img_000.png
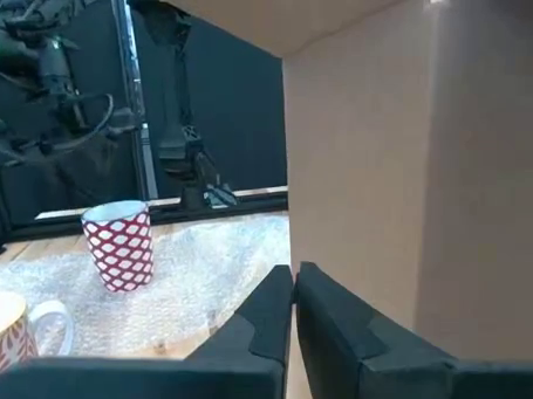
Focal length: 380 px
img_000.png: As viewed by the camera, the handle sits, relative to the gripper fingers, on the left.
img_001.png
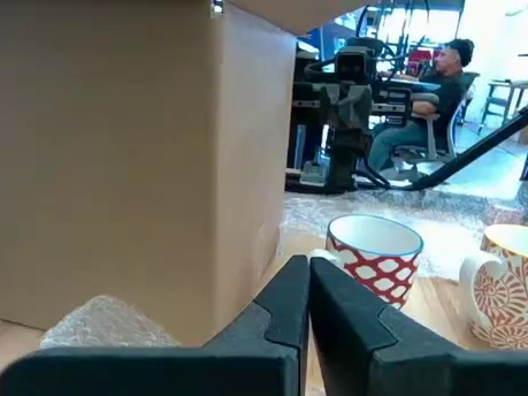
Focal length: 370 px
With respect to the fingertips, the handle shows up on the right side of the frame.
